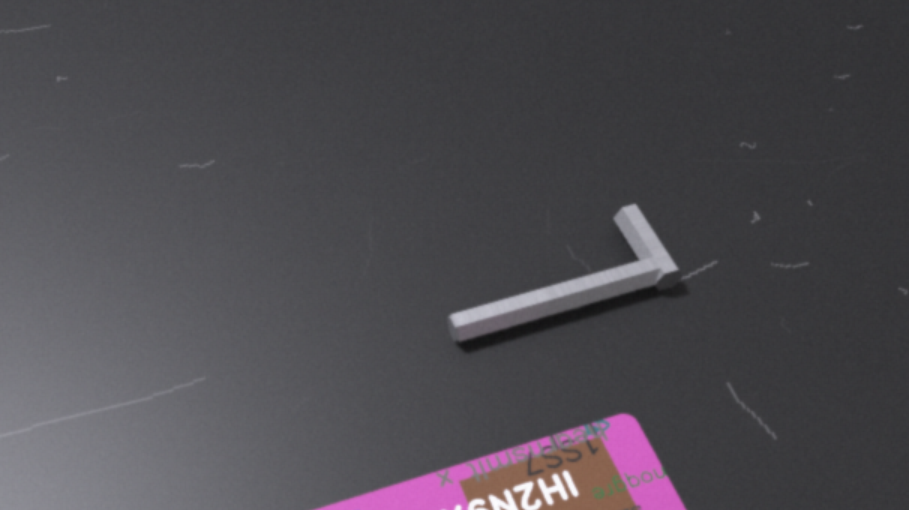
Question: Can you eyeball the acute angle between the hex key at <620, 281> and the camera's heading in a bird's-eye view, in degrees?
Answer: 68

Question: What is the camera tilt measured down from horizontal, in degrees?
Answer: 49

